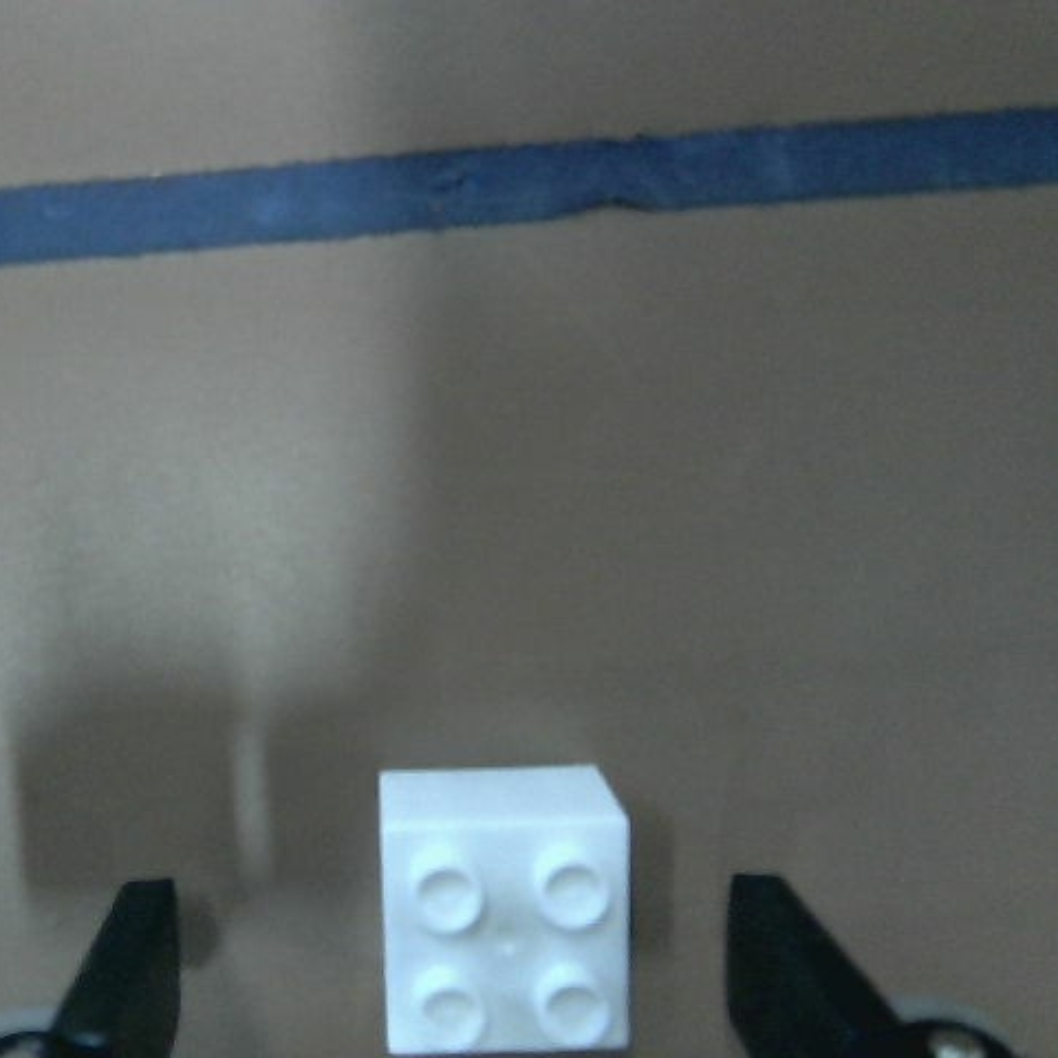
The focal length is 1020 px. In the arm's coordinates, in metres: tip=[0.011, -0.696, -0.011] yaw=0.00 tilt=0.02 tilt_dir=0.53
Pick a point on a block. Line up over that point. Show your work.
Block: at (503, 860)
Going straight down, the gripper lands at: (459, 899)
Offset right in the image ≈ 0.005 m
Offset up in the image ≈ 0.015 m
Image right, in the arm's axes = (cos(yaw), sin(yaw)) = (cos(0.00), sin(0.00)) = (1.000, 0.000)
Image up, in the arm's axes = (-sin(yaw), cos(yaw)) = (0.000, 1.000)
Move = offset right × image right + offset up × image up = 0.005 × (1.000, 0.000) + 0.015 × (0.000, 1.000) = (0.005, 0.015) m
Target = tip + move = (0.011, -0.696) + (0.005, 0.015) = (0.016, -0.681) m
Length of the move = √(0.005² + 0.015²) = 0.016 m
Already lined up (within 0.02 m)? 0.016 < 0.02, so yes
